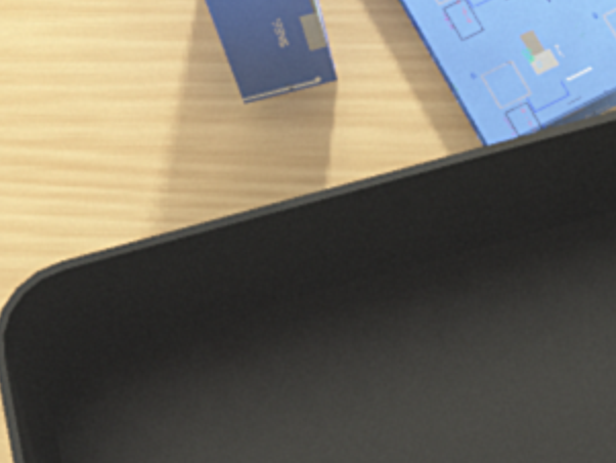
The Euclidean distance from the bin near [449, 453] to pixel [271, 97] measures 18.1 cm.
Straight-line distance, pixel [129, 185] to pixel [422, 339]: 14.6 cm.
The picture puts the bin near [449, 453] at a depth of 96.6 cm.
From where the picture was taken, pixel [271, 97] is about 105.1 cm away.
The picture puts pixel [508, 334] at a depth of 98.4 cm.
Pixel [119, 332] lies at roughly 99.8 cm from the camera.
Measured from the camera, pixel [498, 27] is 103.3 cm away.
